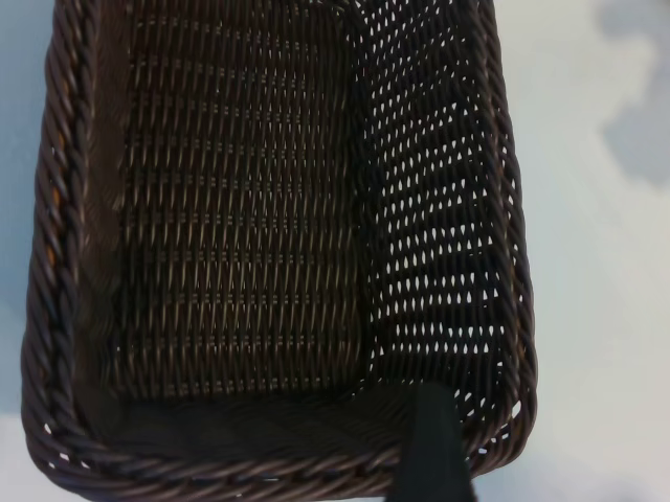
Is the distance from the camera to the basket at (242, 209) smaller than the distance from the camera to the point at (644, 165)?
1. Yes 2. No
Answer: 1
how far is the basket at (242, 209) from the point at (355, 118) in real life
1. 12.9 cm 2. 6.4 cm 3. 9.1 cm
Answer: 3
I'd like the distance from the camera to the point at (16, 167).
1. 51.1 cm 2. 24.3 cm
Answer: 2
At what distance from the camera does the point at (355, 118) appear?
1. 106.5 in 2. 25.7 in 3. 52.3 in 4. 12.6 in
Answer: 4
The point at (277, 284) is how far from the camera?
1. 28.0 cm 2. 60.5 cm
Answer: 1
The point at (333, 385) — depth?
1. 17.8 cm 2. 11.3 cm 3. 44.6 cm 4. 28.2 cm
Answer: 4
